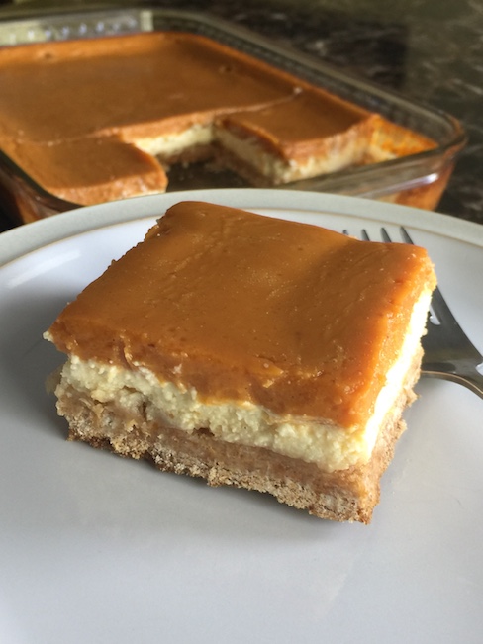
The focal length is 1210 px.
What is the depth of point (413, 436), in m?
0.248
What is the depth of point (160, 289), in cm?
23.6
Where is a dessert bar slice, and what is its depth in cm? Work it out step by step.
Location: (250, 356)
Opposite edges: (46, 335), (417, 368)
Size in pixels = √((417 - 46)² + (368 - 335)²) = 372 px
Real size ≈ 7.2 cm
Depth = focal length × real size / size in pixels = 1210 × 7.2 / 372 = 23.4 cm
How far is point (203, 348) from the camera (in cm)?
22.4
